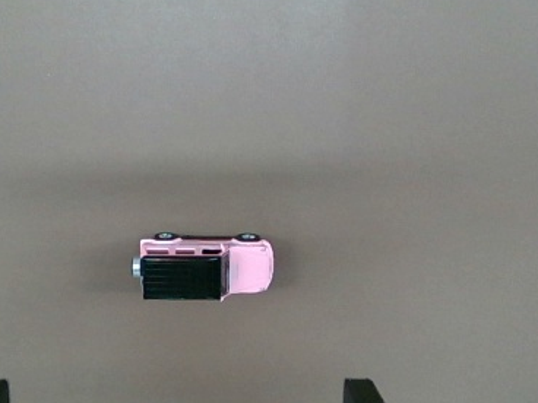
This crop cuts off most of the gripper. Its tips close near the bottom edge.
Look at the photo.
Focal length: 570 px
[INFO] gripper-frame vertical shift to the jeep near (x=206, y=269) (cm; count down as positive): 5
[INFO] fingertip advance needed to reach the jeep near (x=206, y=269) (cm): 34
